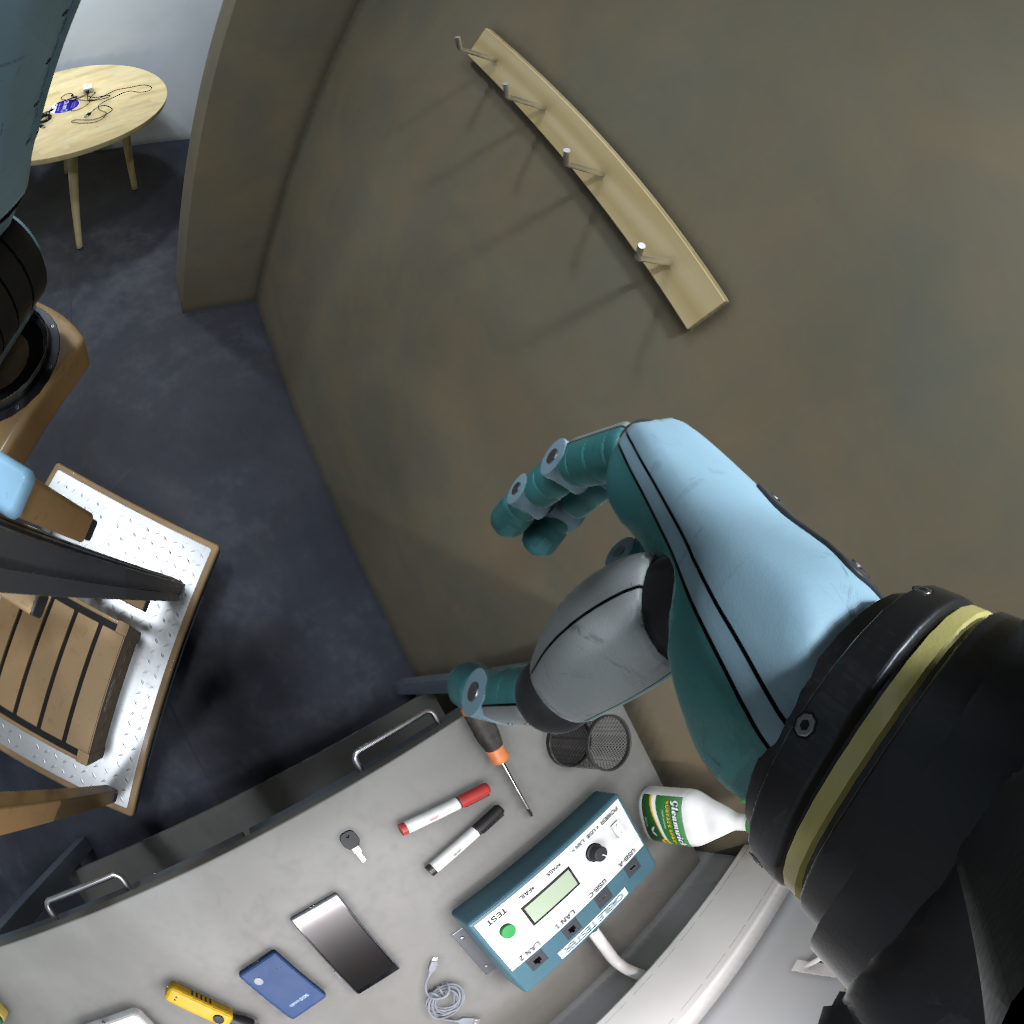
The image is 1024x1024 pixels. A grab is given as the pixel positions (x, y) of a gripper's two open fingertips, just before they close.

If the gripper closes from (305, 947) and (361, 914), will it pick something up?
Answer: Yes

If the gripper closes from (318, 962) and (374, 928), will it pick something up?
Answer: Yes

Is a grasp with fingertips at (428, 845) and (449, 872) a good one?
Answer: No

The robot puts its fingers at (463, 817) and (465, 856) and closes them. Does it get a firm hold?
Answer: Yes

